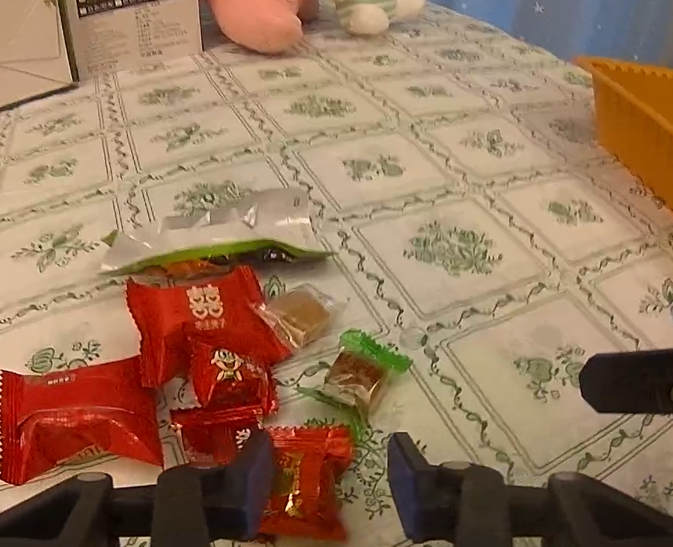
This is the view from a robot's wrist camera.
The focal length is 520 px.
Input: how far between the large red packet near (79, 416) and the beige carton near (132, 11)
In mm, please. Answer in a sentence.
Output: It comes to 426 mm.
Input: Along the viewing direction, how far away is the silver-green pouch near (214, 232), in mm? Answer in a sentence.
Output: Its depth is about 240 mm.
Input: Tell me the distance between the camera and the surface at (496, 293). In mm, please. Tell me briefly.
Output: Somewhere near 248 mm.
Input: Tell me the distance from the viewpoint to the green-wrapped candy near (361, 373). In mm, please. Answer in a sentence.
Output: That's 193 mm.
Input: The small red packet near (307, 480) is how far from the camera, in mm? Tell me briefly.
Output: About 154 mm from the camera.
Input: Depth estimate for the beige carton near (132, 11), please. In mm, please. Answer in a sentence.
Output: The depth is 432 mm.
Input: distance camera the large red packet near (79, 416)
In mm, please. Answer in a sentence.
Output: The camera is 157 mm from the large red packet near (79, 416).
